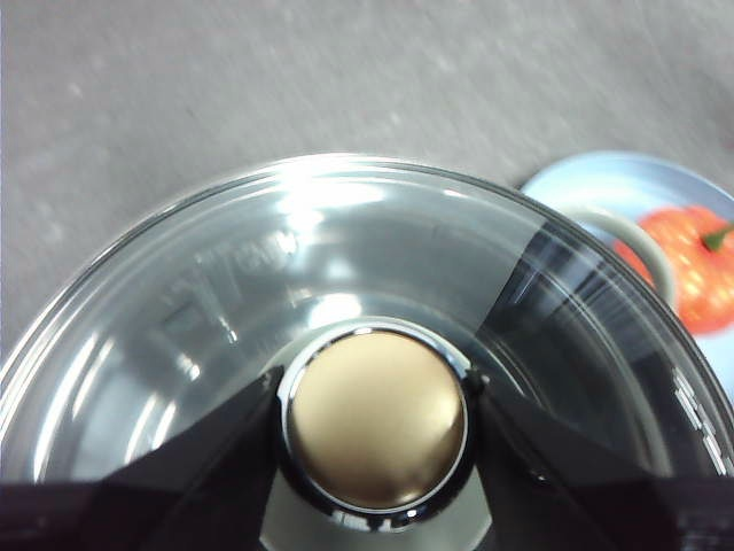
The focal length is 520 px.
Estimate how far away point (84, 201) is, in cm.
35.9
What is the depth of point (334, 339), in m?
0.12
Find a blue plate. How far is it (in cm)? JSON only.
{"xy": [631, 184], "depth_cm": 38.5}
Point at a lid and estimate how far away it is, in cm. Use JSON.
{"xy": [302, 246], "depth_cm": 21.6}
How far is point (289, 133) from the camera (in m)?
0.40
